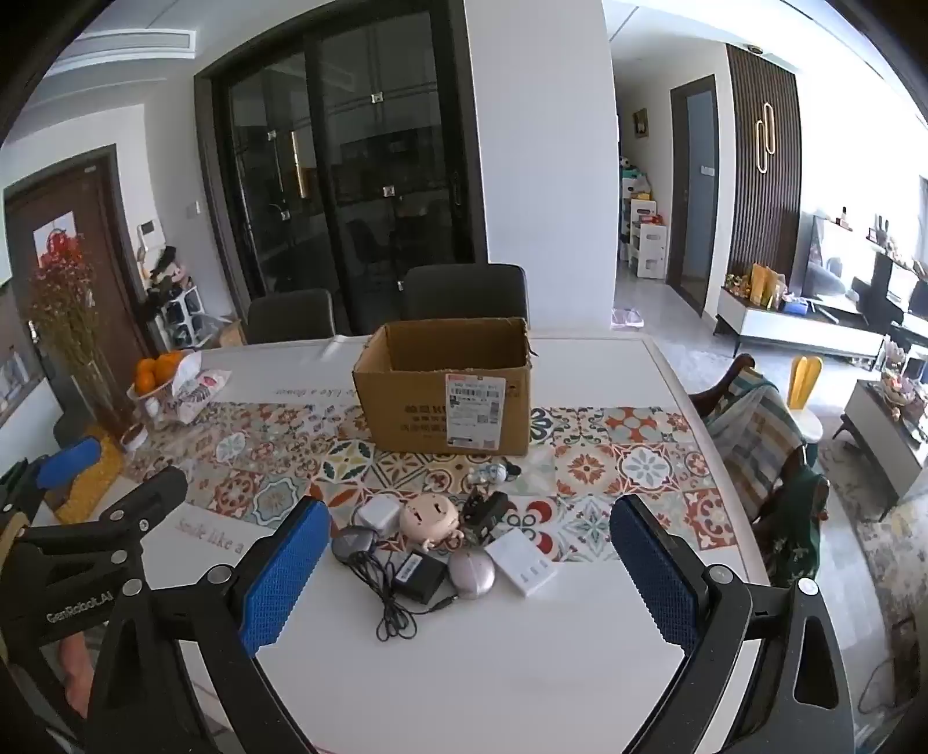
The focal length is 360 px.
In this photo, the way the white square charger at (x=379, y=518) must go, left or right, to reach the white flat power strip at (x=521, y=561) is right.
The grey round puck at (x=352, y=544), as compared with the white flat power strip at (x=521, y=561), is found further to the left in the image.
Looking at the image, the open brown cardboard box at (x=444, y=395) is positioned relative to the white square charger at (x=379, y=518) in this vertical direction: up.
